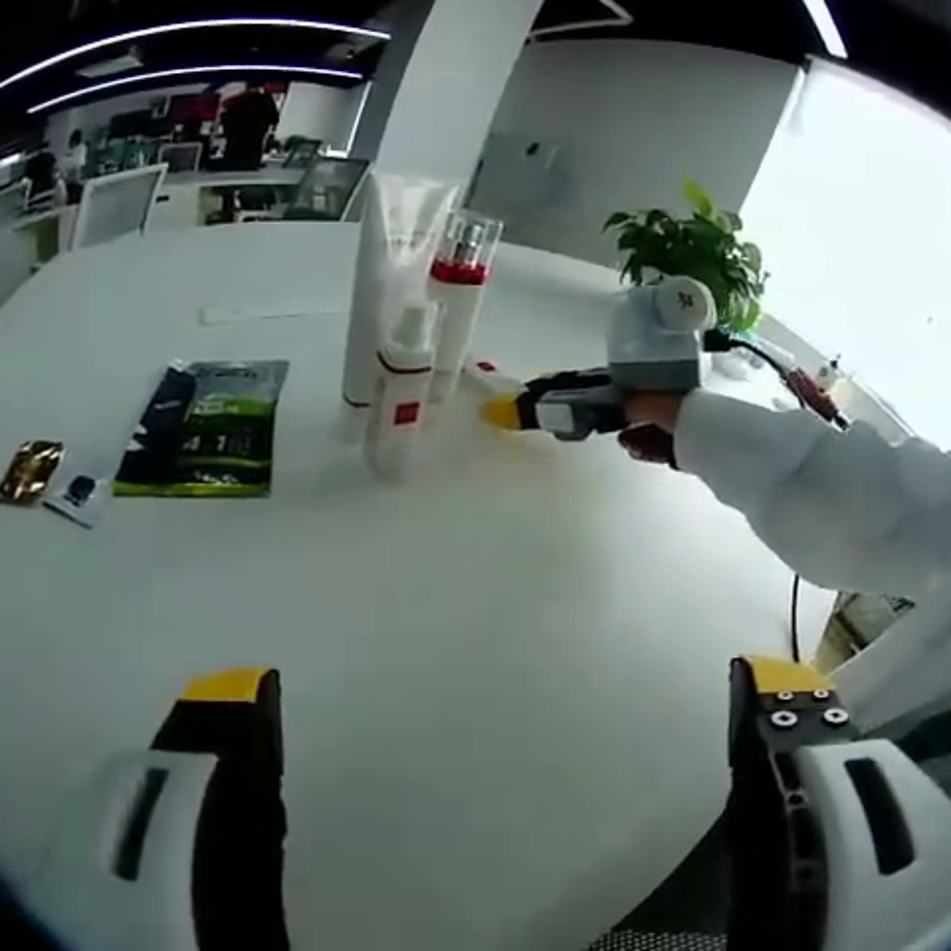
Measuring each object's horizontal distance from the right edge of the image, which is farther, the small white bottle near (407, 357) or the potted plant?
The small white bottle

Leaving out the nearer of the potted plant and the small white bottle near (407, 357) to the camera, is the small white bottle near (407, 357) the one left?
No

Sliding the potted plant straight sideways in the image until it meets the small white bottle near (407, 357), which direction would it travel: left or right?
Left

Considering only the small white bottle near (407, 357) and the potted plant, is the small white bottle near (407, 357) in the background or the foreground?
The foreground

